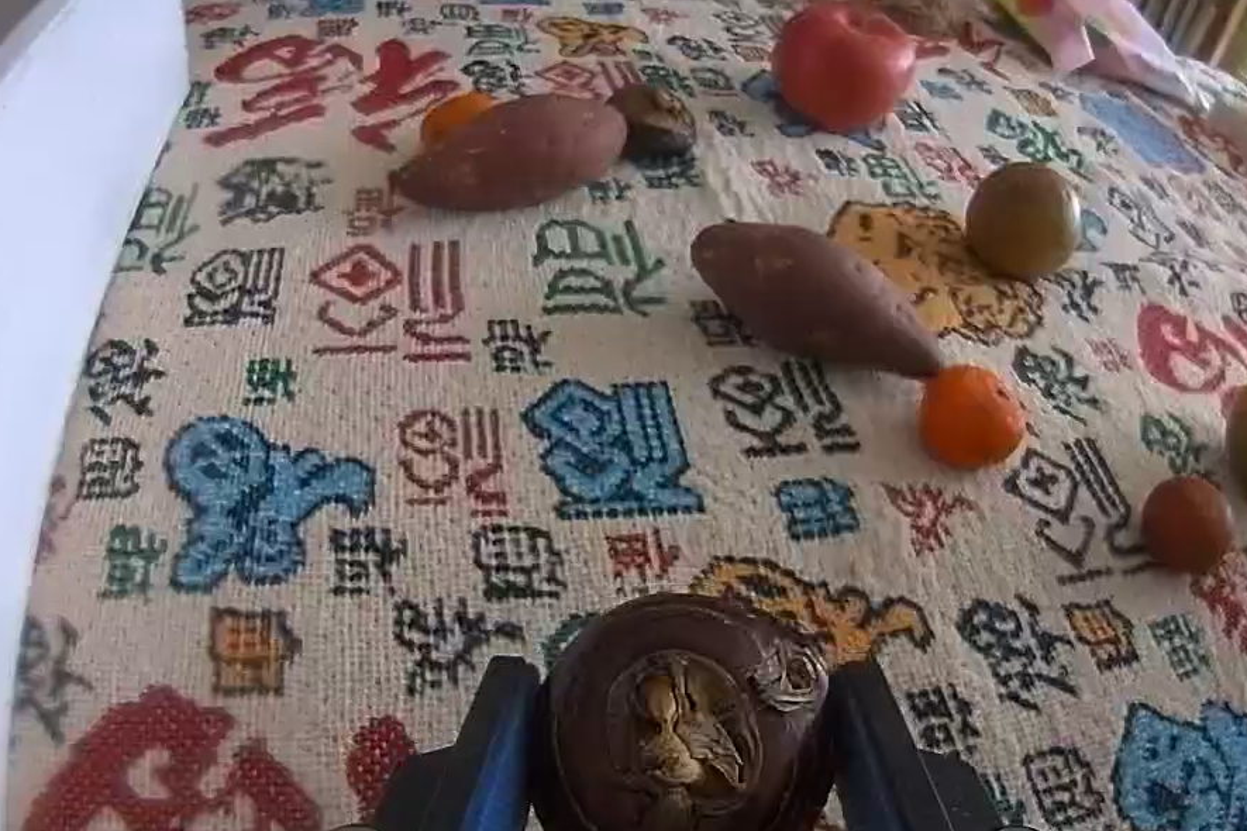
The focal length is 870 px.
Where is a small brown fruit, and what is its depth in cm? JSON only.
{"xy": [1188, 524], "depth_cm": 23.7}
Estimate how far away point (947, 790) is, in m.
0.082
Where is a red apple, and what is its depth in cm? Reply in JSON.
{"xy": [840, 66], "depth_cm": 36.2}
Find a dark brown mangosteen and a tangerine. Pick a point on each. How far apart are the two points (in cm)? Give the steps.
Dark brown mangosteen: pixel (685, 754), depth ≈ 9.6 cm
Tangerine: pixel (970, 419), depth ≈ 24.8 cm
Offset in the image plane ≈ 9.7 cm
Depth offset = 24.8 − 9.6 = 15.2 cm
Straight-line distance = √(offset in the image plane² + depth offset²) = √(9.7² + 15.2²) = 18.0 cm
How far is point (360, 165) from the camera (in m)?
0.313
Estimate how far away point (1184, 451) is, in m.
0.290
